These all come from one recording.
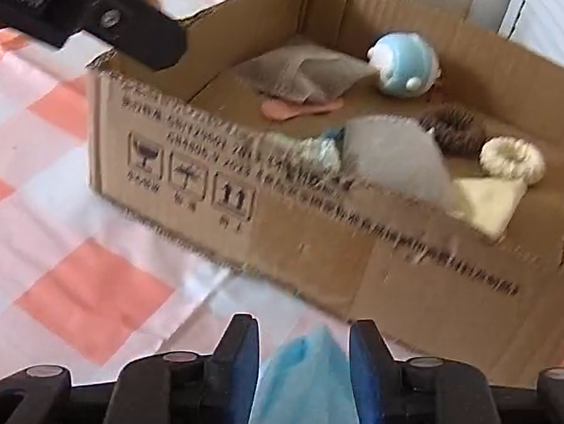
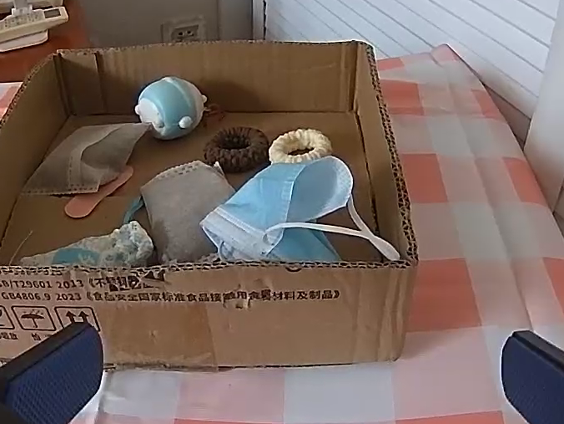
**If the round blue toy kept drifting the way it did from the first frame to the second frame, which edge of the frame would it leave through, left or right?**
left

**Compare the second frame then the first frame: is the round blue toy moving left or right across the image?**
right

